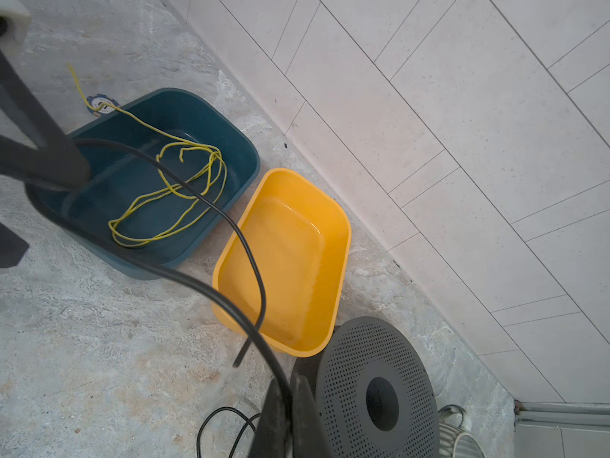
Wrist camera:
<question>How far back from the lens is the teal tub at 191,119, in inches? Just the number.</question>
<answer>15.4</answer>
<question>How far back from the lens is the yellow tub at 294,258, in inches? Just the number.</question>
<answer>16.4</answer>
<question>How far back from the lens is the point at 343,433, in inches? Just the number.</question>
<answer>10.6</answer>
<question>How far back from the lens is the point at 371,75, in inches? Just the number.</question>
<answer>17.6</answer>
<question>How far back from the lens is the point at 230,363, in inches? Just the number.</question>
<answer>11.8</answer>
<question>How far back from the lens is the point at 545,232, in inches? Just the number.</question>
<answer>16.9</answer>
